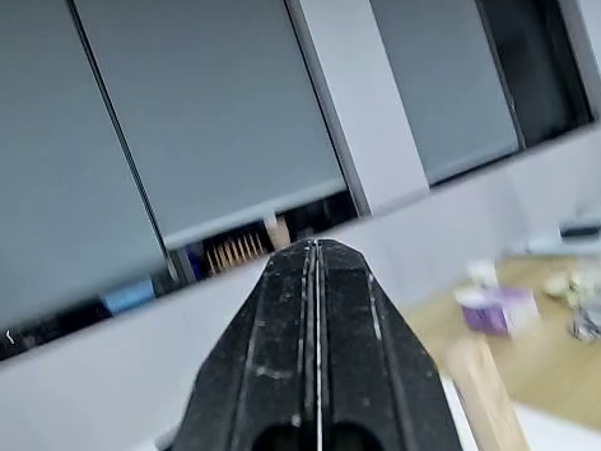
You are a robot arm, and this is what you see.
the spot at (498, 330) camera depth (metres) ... 0.778
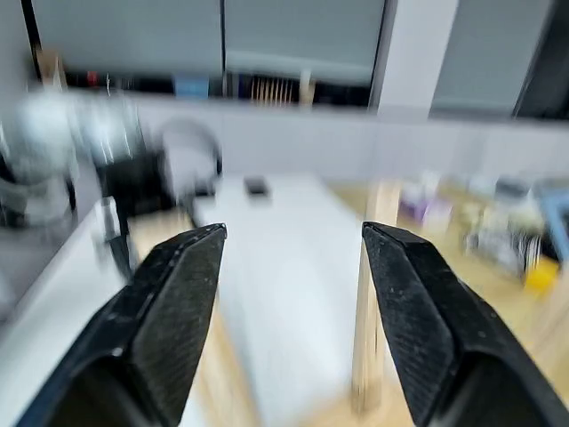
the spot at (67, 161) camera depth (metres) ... 0.273
